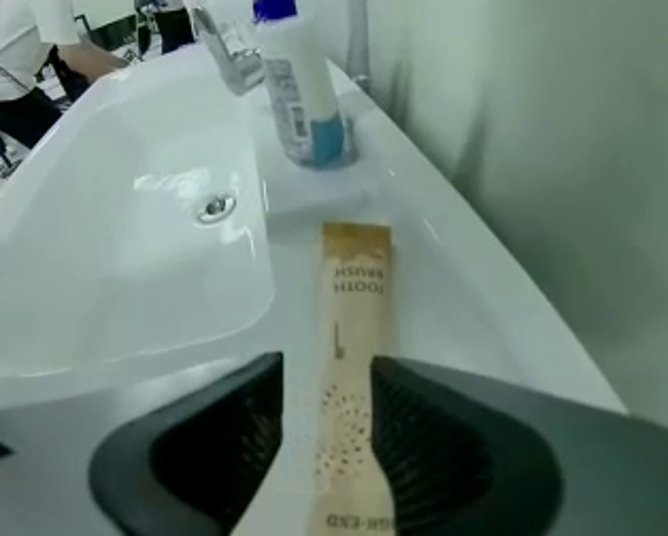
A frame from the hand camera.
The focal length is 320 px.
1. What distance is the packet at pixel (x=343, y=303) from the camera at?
Depth: 18.4 cm.
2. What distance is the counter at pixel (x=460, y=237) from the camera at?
Depth: 18.1 cm.
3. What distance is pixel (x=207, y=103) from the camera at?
Depth: 60.1 cm.
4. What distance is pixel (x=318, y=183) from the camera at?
Depth: 25.2 cm.
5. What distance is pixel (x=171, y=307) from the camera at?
Depth: 38.1 cm.
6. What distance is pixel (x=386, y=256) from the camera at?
Depth: 19.1 cm.
